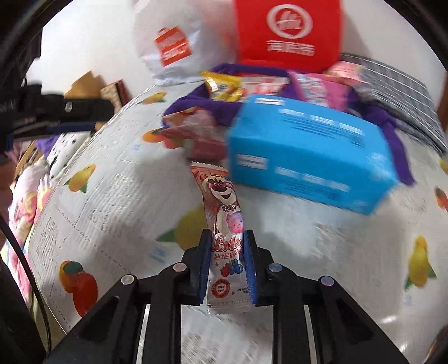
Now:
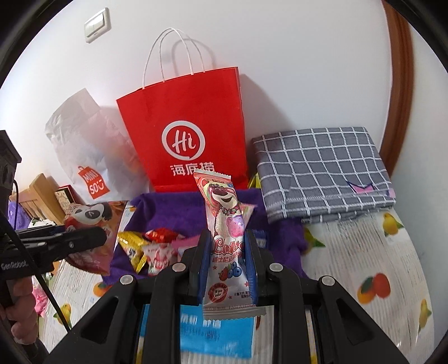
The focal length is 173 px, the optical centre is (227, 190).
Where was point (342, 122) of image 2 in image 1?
[409, 72]
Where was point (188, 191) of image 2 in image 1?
[277, 67]
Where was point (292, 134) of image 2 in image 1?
[371, 60]
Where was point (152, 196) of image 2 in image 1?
[238, 66]
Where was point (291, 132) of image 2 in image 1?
[369, 59]
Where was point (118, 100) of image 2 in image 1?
out of view
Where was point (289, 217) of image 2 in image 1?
[378, 102]
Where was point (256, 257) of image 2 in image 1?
on the gripper
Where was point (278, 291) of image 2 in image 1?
on the gripper
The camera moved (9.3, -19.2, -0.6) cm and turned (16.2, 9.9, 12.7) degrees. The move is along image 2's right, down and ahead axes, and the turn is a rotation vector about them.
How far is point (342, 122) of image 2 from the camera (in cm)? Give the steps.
In image 1: (409, 72)
Lens distortion: too large to triangulate
Depth by eye ≈ 36.6 cm
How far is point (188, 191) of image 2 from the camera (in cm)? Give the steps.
In image 1: (277, 67)
Lens distortion: too large to triangulate
Depth by eye ≈ 38.7 cm
